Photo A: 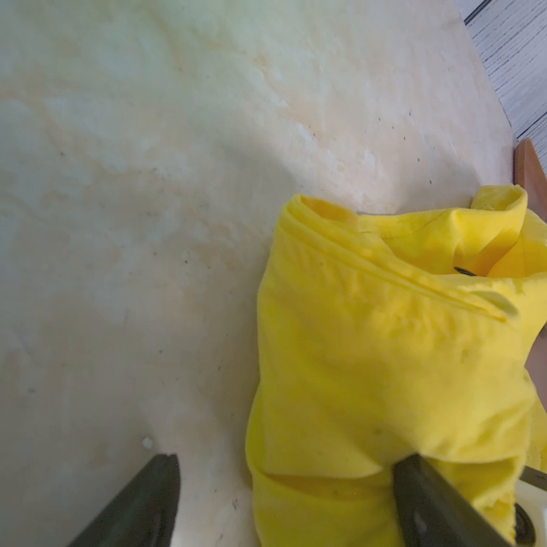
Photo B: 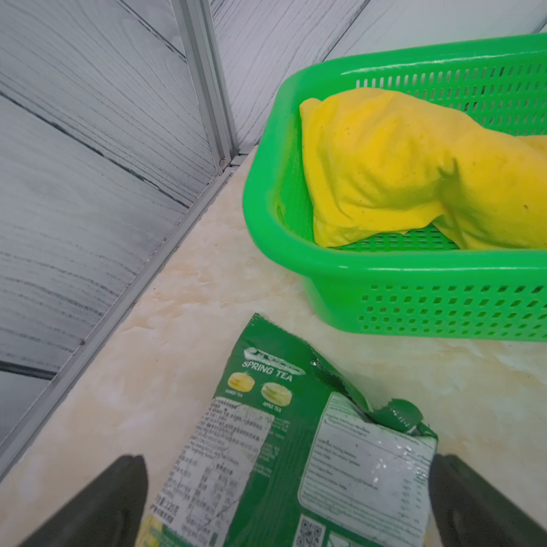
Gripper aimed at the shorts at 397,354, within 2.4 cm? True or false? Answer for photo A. False.
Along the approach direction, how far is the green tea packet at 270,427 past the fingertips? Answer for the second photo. Something like 4.4 cm.
